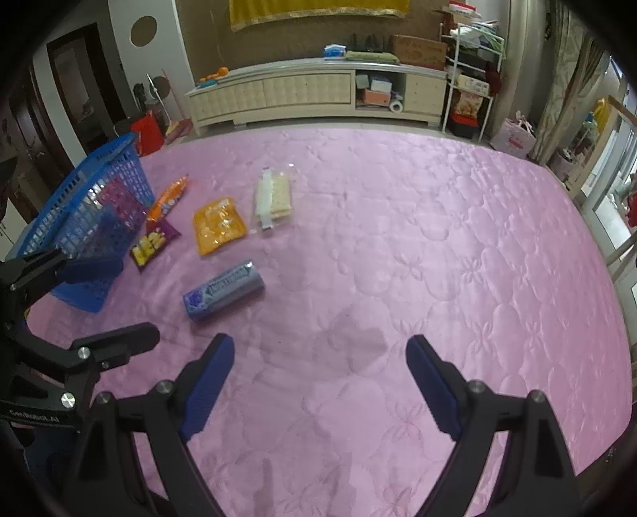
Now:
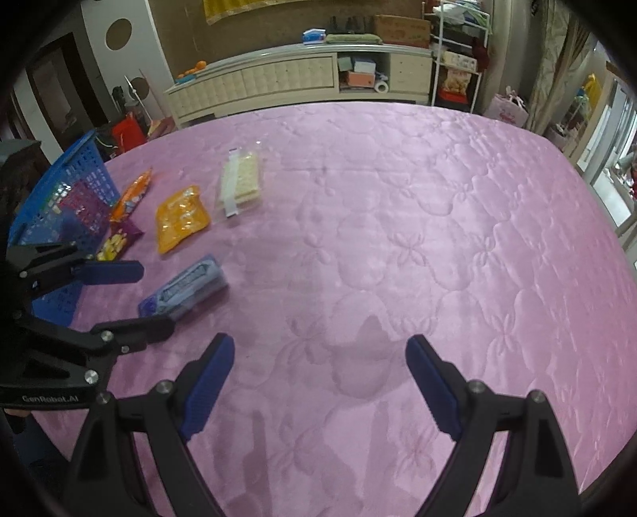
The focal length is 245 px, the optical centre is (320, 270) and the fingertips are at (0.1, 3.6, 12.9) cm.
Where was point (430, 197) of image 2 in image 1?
[430, 224]
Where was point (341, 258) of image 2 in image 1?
[356, 270]
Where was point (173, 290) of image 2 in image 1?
[218, 286]
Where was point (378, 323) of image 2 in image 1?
[382, 322]
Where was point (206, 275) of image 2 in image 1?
[248, 275]
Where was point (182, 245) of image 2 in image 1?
[221, 249]
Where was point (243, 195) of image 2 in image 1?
[277, 212]
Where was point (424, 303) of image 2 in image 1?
[418, 309]
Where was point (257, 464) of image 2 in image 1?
[282, 428]
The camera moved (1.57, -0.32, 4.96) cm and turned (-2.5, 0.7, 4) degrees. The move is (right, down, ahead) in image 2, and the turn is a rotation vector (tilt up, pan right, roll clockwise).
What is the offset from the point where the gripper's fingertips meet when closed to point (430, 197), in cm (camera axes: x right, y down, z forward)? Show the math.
Match in image 1: (430, 224)
Lens distortion: too large to triangulate
Depth ≈ 20.9 cm
Right of the camera ≈ 10.5 cm
Down from the camera ≈ -7.0 cm
From the fingertips = (right, down, depth) − fingertips = (10.5, -7.0, 20.9) − (0.1, 3.6, 12.9) = (10.4, -10.6, 8.0) cm
Between the fingers? no
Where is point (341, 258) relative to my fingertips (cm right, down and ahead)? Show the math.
Match in image 1: (356, 270)
Lens distortion: small
Corrected for the turn = (356, 270) rotated by (2.5, -0.7, -4) degrees = (353, 257)
Shift in x = 353 − 341 = 12 px
Pixels from centre = 353 − 320 = 33 px
Depth = (focal length × move right − pixels from centre × move ahead) / shift = (245 × 1.57 − 33 × 4.96) / 12 = (384.65 − 163.68) / 12 = 220.97 / 12 = 18.4 cm
Right of the camera = (x − centre x) × depth / focal length = (341 − 320) × 18.4 / 245 = 1.6 cm
Down from the camera = (y − centre y) × depth / focal length = (258 − 270) × 18.4 / 245 = -0.9 cm
From the fingertips = (right, down, depth) − fingertips = (1.6, -0.9, 18.4) − (0.1, 3.6, 12.9) = (1.5, -4.5, 5.5) cm
Between the fingers? no
